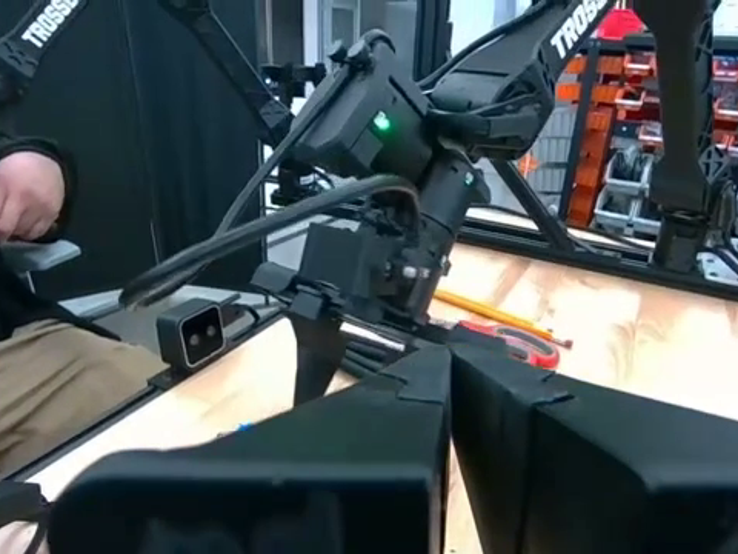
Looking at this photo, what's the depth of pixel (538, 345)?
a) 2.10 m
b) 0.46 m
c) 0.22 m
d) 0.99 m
b
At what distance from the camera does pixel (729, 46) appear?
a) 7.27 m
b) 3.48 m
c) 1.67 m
c
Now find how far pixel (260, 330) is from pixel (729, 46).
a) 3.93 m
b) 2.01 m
b
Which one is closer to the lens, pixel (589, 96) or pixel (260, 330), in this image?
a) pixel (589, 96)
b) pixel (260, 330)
b
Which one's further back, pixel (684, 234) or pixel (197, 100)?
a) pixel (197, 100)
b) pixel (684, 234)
a
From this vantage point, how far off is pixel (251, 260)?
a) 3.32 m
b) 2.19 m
b
